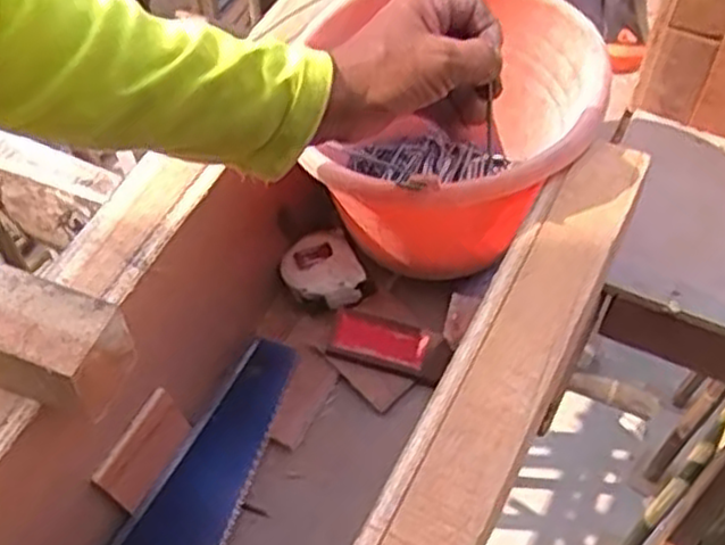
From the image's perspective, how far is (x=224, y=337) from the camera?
72.1 centimetres

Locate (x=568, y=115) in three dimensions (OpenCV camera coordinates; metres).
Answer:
(0.166, -0.126, 0.681)

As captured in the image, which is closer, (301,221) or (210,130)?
(210,130)

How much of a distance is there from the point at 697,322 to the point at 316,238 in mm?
331

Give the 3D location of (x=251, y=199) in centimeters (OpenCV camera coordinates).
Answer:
(-9.8, -6.4, 73.1)

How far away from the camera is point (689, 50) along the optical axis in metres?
0.813

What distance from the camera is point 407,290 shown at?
723mm

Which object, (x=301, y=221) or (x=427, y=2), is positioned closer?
(x=427, y=2)

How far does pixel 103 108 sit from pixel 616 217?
13.09 inches

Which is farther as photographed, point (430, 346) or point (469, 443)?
point (430, 346)

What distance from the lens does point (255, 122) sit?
1.527 feet

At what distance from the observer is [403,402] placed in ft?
2.218

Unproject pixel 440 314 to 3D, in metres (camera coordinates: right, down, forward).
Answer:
(0.066, 0.036, 0.714)

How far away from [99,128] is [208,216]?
294 millimetres

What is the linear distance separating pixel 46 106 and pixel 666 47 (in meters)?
0.581

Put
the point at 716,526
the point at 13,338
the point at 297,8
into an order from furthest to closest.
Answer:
the point at 716,526 > the point at 297,8 > the point at 13,338

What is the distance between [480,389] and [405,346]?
0.668ft

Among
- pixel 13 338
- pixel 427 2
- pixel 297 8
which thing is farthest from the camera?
pixel 297 8

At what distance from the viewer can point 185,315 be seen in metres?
0.721

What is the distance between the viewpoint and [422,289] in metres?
0.724

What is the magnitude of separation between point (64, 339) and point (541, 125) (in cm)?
45.1

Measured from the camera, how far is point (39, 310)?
45.3cm

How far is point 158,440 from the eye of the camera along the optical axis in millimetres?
629
